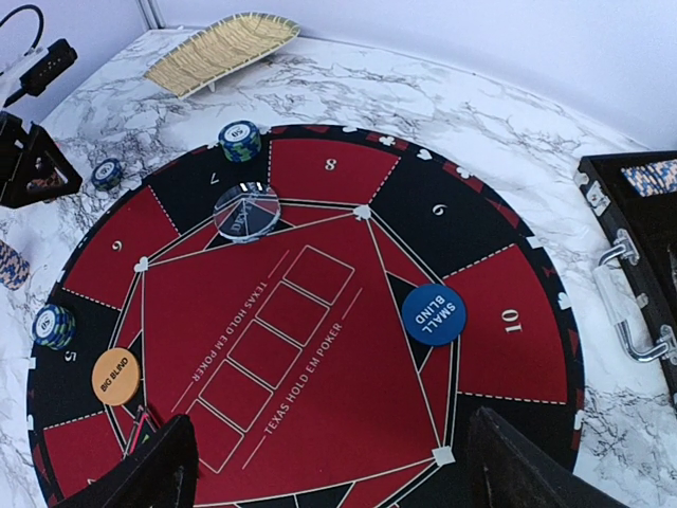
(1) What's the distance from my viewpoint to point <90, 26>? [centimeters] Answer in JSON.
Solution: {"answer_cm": 50.1}
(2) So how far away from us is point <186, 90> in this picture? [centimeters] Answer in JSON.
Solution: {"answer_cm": 39.4}
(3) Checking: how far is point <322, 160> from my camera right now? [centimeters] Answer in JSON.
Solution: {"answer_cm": 34.8}
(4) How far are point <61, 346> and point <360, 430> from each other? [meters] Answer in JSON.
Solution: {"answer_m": 0.269}
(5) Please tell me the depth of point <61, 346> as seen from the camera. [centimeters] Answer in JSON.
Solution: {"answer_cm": 26.3}
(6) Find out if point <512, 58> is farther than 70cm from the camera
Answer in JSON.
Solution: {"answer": false}
